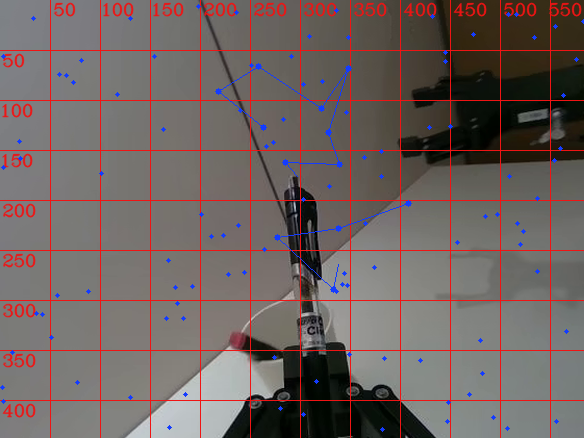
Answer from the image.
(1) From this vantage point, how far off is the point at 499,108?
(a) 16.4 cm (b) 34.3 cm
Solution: (b) 34.3 cm
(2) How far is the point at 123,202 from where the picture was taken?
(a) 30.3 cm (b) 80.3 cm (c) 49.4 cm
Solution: (c) 49.4 cm
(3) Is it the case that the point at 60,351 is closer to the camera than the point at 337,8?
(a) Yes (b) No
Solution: (a) Yes
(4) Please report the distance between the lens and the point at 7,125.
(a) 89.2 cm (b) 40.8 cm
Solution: (b) 40.8 cm
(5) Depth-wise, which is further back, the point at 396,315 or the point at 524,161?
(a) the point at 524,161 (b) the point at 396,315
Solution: (a) the point at 524,161
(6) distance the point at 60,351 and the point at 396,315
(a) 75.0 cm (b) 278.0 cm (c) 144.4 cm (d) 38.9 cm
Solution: (d) 38.9 cm
